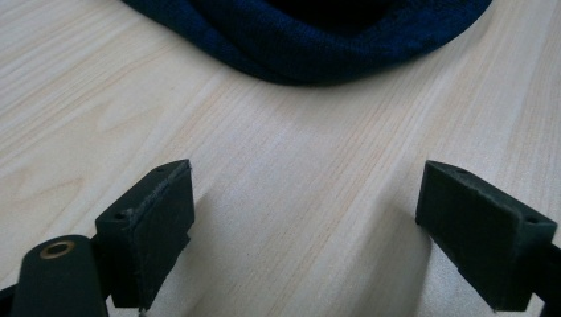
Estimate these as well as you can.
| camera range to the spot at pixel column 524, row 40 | 15 cm |
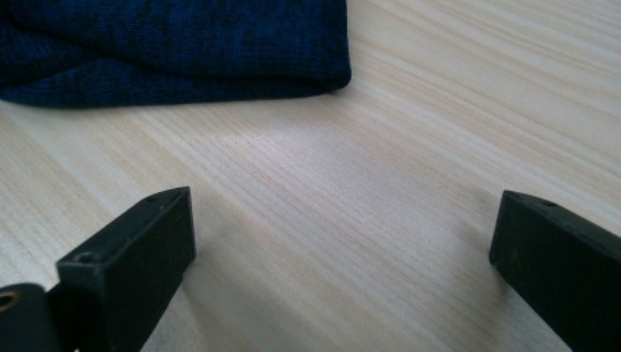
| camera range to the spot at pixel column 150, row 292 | 6 cm |
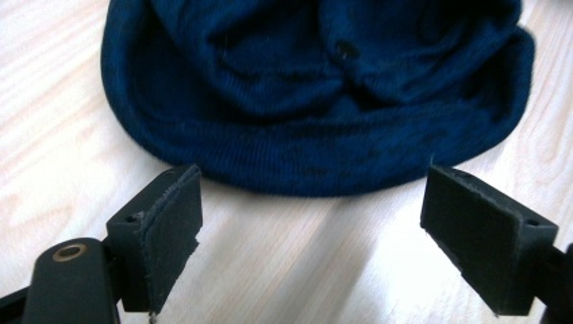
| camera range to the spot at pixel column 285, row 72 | 13 cm |
